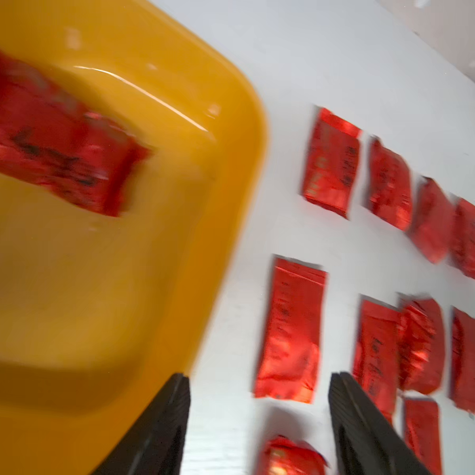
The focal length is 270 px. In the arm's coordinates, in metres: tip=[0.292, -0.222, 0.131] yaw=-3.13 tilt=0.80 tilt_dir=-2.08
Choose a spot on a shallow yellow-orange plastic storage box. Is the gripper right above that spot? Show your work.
Shallow yellow-orange plastic storage box: pixel (48, 304)
Going straight down, the gripper lands at: (191, 335)
Gap right in the picture ≈ -0.090 m
Gap up in the picture ≈ 0.024 m
Picture right, in the arm's axes = (cos(yaw), sin(yaw)) = (cos(-3.13), sin(-3.13)) = (-1.000, -0.012)
Picture up, in the arm's axes = (-sin(yaw), cos(yaw)) = (0.012, -1.000)
Move = gap right · picture right + gap up · picture up = -0.090 · (-1.000, -0.012) + 0.024 · (0.012, -1.000) = (0.090, -0.023) m
Target = tip + move = (0.292, -0.222) + (0.090, -0.023) = (0.382, -0.245) m
Distance to move = √(0.090² + (-0.023)²) = 0.093 m
Lined up (within 0.02 m)? 0.093 ≥ 0.02, so no
